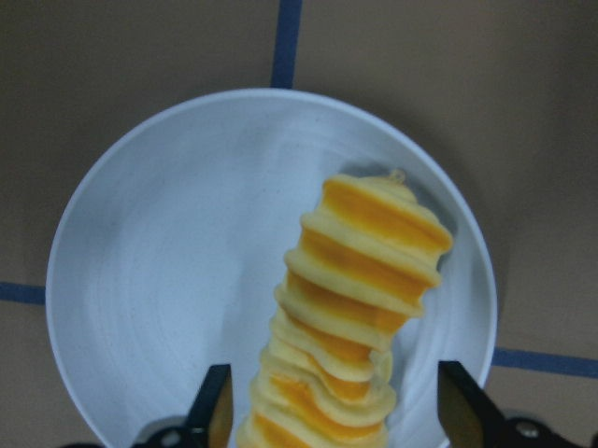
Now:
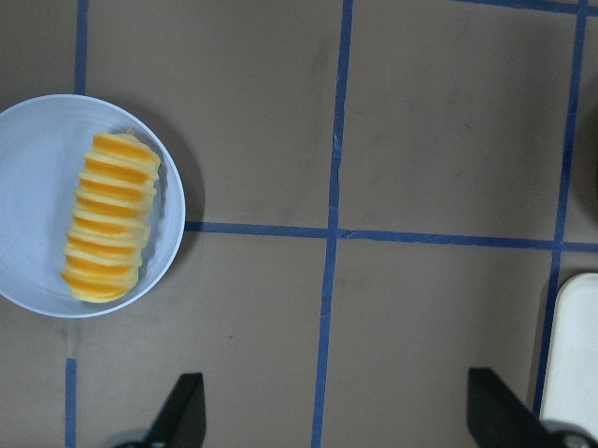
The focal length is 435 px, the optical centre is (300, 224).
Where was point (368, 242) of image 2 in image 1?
out of view
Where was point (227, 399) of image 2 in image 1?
out of view
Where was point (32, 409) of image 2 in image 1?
out of view
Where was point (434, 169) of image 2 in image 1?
out of view
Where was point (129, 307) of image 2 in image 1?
out of view
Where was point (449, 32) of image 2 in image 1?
out of view
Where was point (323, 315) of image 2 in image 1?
out of view
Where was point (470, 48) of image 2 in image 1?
out of view
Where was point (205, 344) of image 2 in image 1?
out of view
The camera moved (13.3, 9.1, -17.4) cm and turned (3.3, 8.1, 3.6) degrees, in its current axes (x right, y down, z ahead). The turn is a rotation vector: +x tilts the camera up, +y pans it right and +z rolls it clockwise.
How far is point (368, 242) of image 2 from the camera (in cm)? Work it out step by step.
Match in image 1: out of view, so can't triangulate
Depth by eye ≈ 43.7 cm
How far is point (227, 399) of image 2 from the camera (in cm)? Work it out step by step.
Match in image 1: out of view, so can't triangulate
Depth by eye ≈ 44.1 cm
